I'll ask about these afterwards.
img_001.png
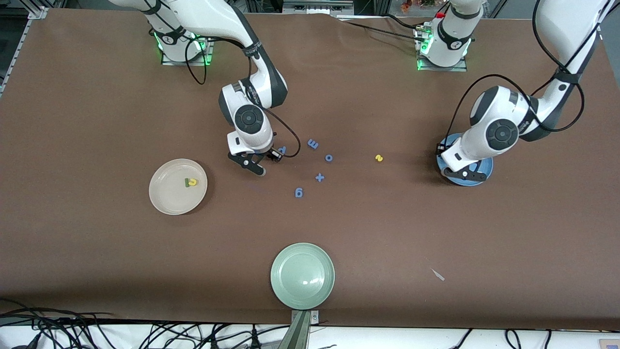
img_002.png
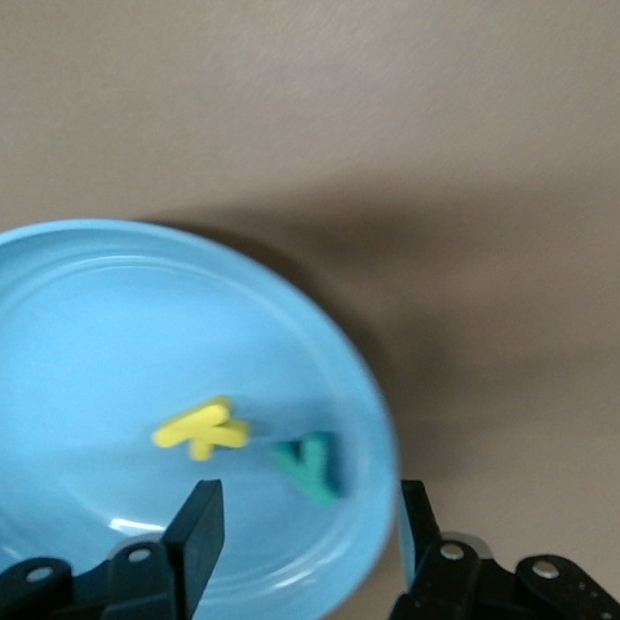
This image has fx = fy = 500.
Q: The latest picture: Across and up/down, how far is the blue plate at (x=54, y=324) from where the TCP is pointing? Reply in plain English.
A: Translate 4.0 in left and 2.2 in up.
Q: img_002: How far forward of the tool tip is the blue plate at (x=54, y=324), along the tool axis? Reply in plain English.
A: That'd be 1.4 in.
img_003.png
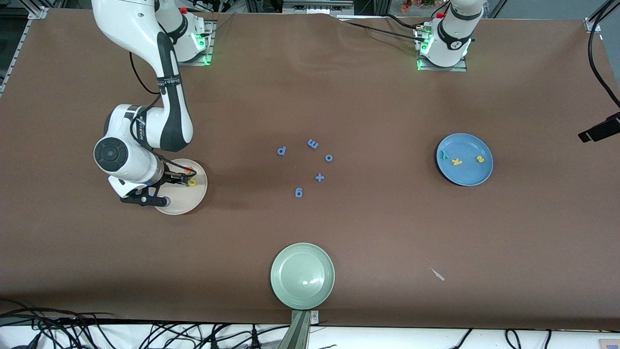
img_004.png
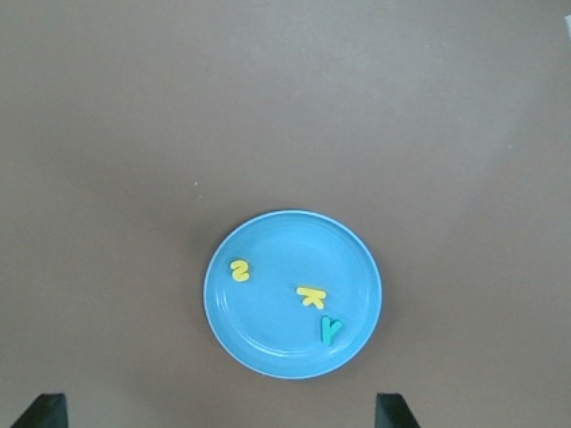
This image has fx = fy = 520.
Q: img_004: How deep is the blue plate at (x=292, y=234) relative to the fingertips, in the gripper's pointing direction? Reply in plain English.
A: About 16.8 in along the axis.
